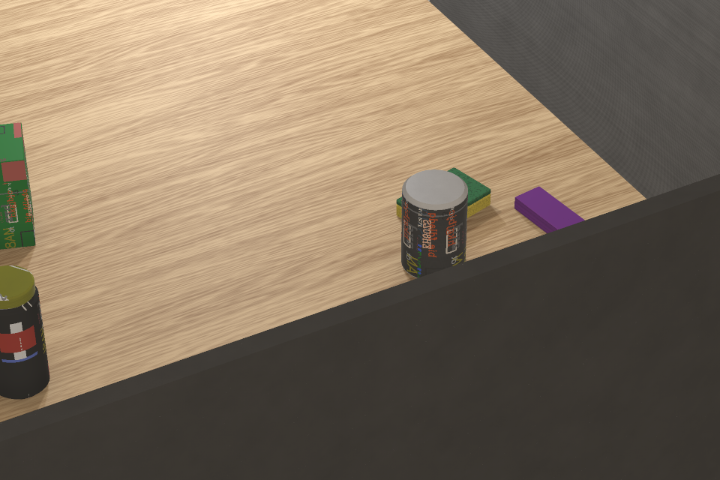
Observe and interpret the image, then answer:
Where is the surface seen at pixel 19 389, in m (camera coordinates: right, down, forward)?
(-0.358, 0.157, 2.039)

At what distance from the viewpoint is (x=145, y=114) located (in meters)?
2.480

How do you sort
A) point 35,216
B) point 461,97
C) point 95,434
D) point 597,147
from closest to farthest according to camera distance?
point 95,434, point 35,216, point 461,97, point 597,147

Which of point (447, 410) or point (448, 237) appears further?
point (448, 237)

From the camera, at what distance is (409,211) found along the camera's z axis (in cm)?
215.9

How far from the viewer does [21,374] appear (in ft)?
6.650

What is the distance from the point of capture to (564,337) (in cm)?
170.8

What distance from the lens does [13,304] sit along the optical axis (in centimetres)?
197.3

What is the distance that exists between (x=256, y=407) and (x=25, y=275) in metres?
0.512

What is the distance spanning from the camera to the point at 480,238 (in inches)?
89.48

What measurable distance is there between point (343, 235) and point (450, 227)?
168mm

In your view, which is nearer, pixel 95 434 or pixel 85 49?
pixel 95 434

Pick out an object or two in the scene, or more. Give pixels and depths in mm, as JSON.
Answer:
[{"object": "can", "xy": [433, 222], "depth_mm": 2152}]

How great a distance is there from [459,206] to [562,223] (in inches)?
6.66

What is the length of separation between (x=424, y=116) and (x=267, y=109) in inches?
7.97

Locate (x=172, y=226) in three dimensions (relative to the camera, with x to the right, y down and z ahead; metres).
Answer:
(-0.222, -0.016, 2.292)

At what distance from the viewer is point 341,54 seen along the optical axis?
259.1 centimetres

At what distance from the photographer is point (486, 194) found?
7.562 ft
